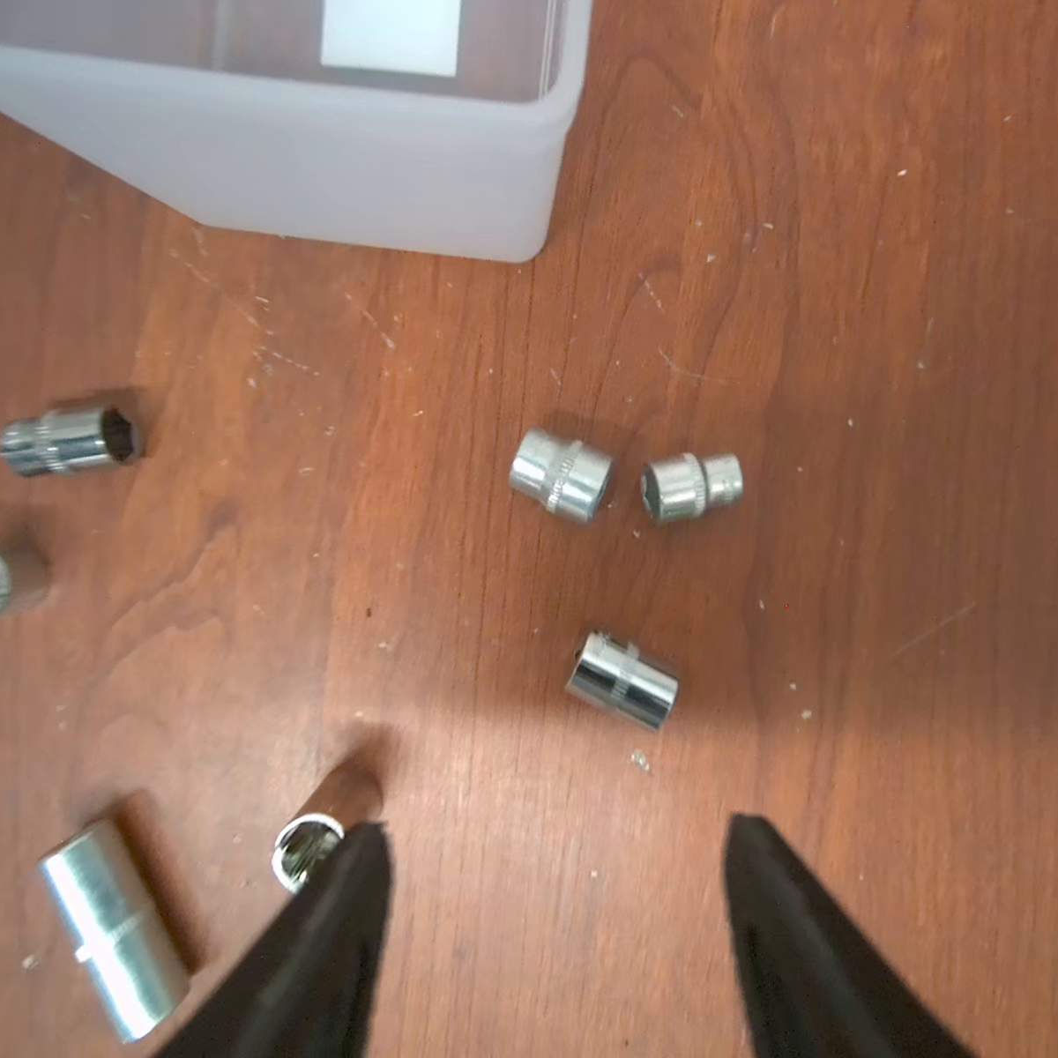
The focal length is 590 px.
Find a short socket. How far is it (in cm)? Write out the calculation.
Position in the image: (559, 472)
Opposite edges: (516, 453), (603, 494)
Size in the image = sqrt((603 - 516)^2 + (494 - 453)^2) = 96 px
True size ≈ 2.3 cm
Depth = focal length * true size / size in the image = 590 * 2.3 / 96 = 14.1 cm
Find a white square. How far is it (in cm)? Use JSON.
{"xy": [418, 46], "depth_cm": 15.7}
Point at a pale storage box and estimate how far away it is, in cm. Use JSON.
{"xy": [371, 122], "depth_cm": 8.9}
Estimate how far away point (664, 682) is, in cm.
14.9
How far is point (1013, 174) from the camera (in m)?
0.163
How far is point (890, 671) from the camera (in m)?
0.164
